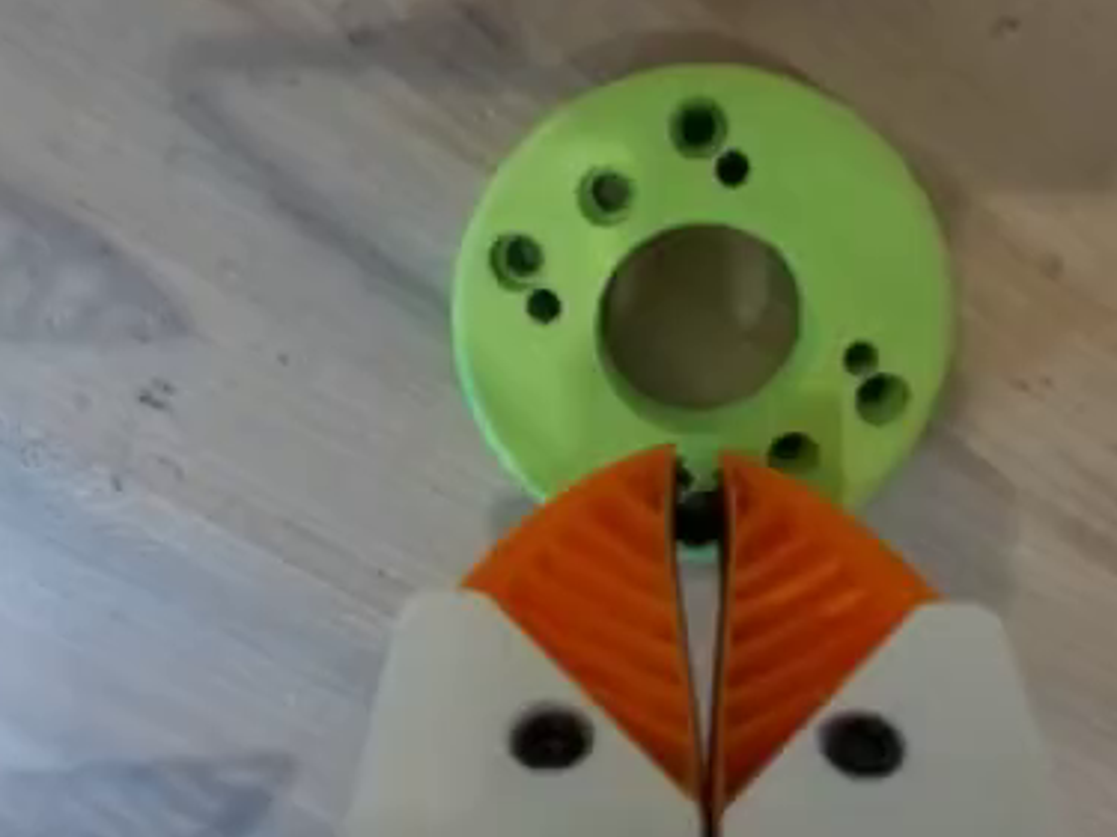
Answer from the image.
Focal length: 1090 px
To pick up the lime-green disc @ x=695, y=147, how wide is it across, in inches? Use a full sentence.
The lime-green disc @ x=695, y=147 is roughly 4 inches across.
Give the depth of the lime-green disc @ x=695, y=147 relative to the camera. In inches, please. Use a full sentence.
In this image, the depth of the lime-green disc @ x=695, y=147 is roughly 8 inches.
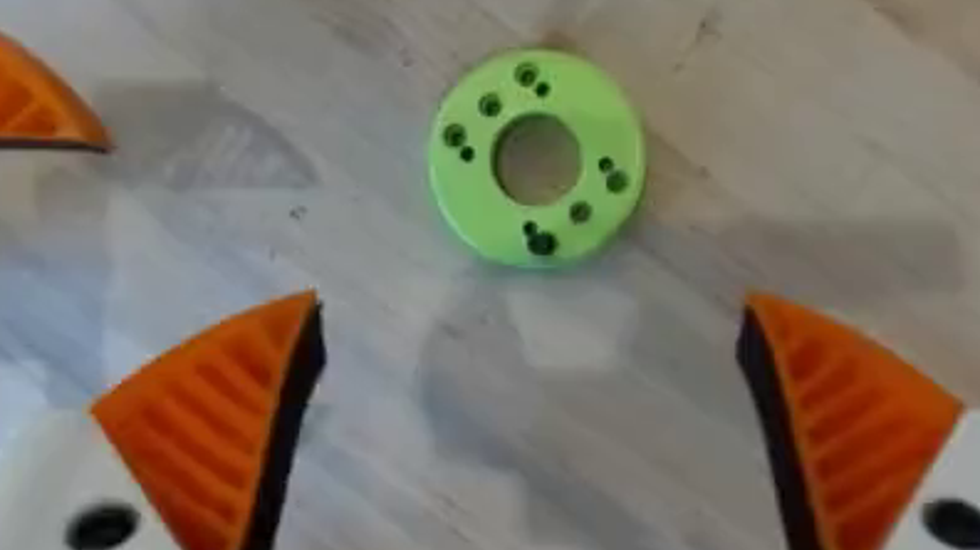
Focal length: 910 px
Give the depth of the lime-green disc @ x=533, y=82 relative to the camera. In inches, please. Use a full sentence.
In this image, the depth of the lime-green disc @ x=533, y=82 is roughly 15 inches.
